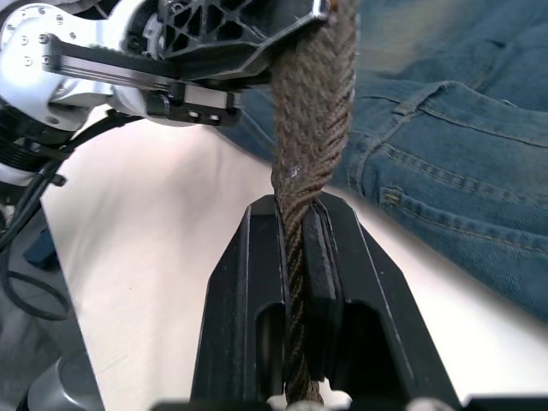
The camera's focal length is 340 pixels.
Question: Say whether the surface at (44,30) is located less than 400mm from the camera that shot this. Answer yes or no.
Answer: yes

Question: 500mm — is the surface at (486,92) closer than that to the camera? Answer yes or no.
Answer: yes

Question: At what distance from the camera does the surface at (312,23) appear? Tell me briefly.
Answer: I'd estimate 71mm.

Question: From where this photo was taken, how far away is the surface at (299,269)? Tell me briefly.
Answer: It's 65mm away.

